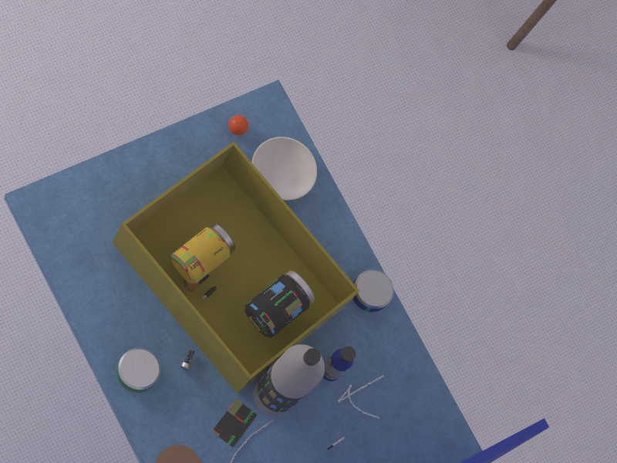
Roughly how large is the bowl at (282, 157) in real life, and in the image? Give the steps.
Physical size ≈ 13.9 cm
Edge pixels: (267, 140), (309, 190)
Size in pixels = √((309 − 267)² + (190 − 140)²) = 65 px
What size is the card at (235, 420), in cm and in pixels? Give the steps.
Physical size ≈ 8.4 cm
Edge pixels: (222, 439), (246, 406)
Size in pixels = √((246 − 222)² + (439 − 406)²) = 41 px
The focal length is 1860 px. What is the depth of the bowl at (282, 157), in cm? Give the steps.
Distance = focal length × physical size ÷ size in pixels = 1860 × 13.9 ÷ 65 = 397.8 cm
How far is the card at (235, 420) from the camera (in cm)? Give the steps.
Distance = focal length × physical size ÷ size in pixels = 1860 × 8.4 ÷ 41 = 381.1 cm
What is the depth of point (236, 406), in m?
3.738
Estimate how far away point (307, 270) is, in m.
3.870
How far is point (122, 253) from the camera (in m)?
3.776
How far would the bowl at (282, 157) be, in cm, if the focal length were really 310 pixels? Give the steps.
Distance = focal length × physical size ÷ size in pixels = 310 × 13.9 ÷ 65 = 66.3 cm
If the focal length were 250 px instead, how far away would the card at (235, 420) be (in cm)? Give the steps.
Distance = focal length × physical size ÷ size in pixels = 250 × 8.4 ÷ 41 = 51.2 cm
